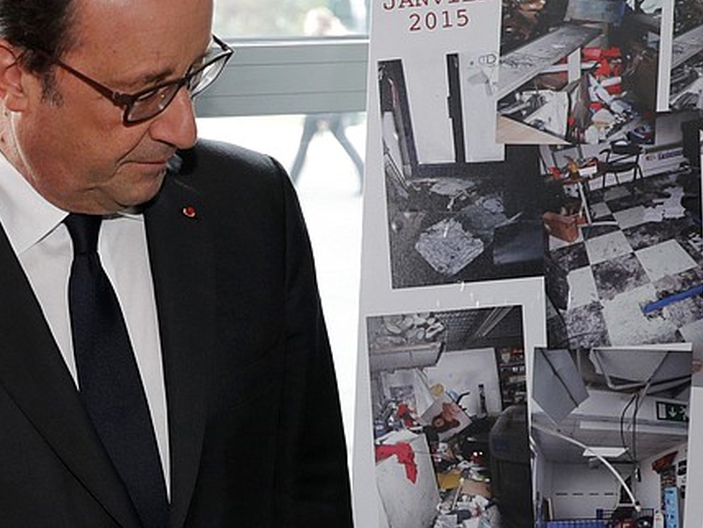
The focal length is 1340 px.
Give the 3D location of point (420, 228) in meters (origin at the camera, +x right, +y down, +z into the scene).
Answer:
(0.10, -0.05, 1.96)

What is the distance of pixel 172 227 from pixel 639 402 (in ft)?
2.72

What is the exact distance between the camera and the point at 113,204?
4.66 feet

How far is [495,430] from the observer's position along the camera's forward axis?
1998 mm

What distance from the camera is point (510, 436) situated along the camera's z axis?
1996 millimetres

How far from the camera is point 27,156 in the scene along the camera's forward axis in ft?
4.58

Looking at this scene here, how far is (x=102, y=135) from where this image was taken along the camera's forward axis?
4.40ft

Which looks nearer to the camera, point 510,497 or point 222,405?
point 222,405

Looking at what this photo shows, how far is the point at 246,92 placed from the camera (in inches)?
92.4

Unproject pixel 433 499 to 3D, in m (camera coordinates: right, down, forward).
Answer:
(0.12, 0.35, 2.01)

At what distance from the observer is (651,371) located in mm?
1972

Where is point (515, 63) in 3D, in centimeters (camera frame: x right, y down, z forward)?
(23, -29, 191)

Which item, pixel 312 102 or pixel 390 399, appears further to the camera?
pixel 312 102

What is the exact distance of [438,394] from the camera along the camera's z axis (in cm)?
200

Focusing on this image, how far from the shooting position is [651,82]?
1.92 m

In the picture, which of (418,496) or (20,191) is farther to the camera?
(418,496)

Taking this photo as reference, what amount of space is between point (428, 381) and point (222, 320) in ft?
1.89

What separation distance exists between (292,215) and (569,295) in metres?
0.54

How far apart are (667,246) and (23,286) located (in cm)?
97

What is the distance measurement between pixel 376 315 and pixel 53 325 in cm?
66

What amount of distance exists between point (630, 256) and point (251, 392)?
2.29 ft

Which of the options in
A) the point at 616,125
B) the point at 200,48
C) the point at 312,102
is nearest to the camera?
the point at 200,48

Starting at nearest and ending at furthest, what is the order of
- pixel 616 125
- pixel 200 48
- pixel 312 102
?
pixel 200 48 → pixel 616 125 → pixel 312 102
